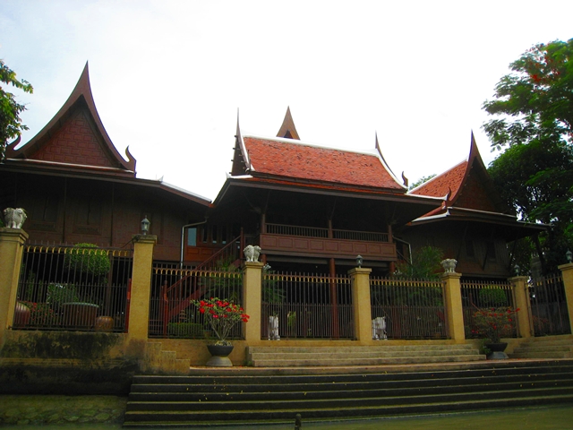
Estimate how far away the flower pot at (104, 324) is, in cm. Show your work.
Edge pixels: (95, 324), (114, 324)
True size: about 33.7 cm
Size in pixels = 114 - 95 = 19 px
Focal length: about 530 px
Distance from the camera = focal length * true size / size in pixels = 530 * 33.7 / 19 = 940.1 cm
